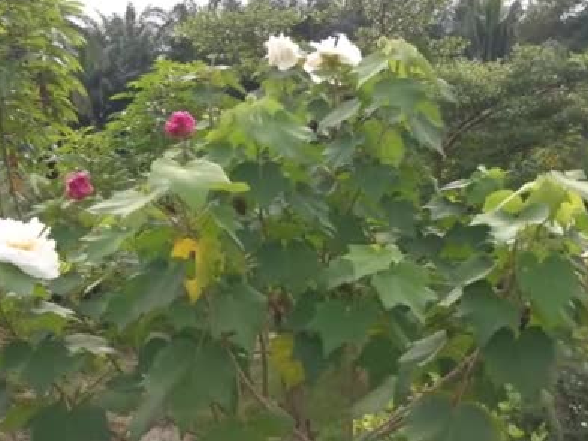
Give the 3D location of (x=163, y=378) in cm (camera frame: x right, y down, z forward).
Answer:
(-21, 25, 142)

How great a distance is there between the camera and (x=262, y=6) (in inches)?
467

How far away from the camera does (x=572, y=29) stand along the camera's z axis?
2801 cm

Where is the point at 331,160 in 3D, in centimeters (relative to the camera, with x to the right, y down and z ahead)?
(7, -12, 174)

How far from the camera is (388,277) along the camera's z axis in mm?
1479

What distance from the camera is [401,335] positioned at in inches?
63.5

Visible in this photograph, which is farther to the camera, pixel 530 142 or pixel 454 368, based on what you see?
pixel 530 142

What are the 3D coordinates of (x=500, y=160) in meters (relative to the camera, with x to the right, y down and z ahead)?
(2.55, -0.74, 10.80)

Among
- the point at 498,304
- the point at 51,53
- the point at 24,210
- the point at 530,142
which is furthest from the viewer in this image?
the point at 530,142

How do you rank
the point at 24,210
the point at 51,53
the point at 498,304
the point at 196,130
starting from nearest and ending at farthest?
1. the point at 498,304
2. the point at 196,130
3. the point at 24,210
4. the point at 51,53

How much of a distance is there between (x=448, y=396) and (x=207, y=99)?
3.14 feet

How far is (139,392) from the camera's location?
165 cm

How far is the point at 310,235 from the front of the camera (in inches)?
70.0

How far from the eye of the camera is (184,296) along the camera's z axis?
4.84 ft

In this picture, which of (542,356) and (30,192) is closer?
(542,356)

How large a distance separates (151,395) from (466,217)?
85cm

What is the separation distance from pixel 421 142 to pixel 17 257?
0.83 metres

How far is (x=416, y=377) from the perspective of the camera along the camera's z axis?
1704mm

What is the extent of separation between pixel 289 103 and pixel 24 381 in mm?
820

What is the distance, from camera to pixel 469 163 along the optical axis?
10.6m

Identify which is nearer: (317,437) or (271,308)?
(271,308)

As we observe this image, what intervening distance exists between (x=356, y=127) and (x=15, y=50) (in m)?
2.32

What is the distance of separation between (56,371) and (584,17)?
29229mm
